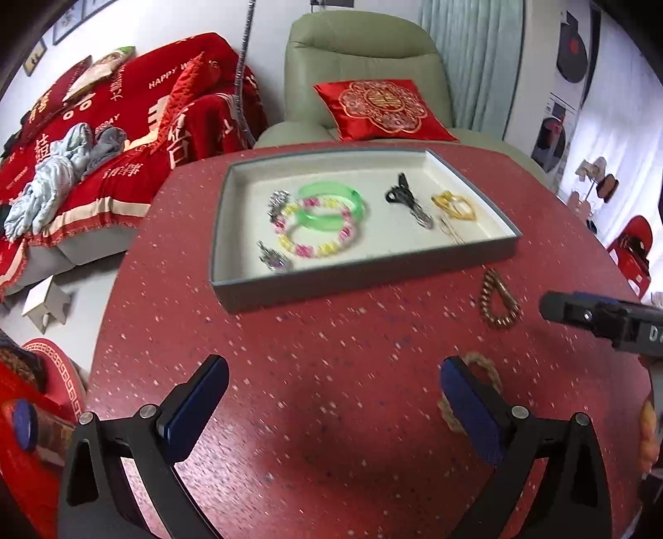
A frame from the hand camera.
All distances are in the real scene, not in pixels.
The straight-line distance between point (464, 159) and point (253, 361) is 20 inches.
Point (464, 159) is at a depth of 16 inches.
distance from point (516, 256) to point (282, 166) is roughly 12 inches
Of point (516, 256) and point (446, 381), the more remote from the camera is point (516, 256).
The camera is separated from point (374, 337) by 7 inches.
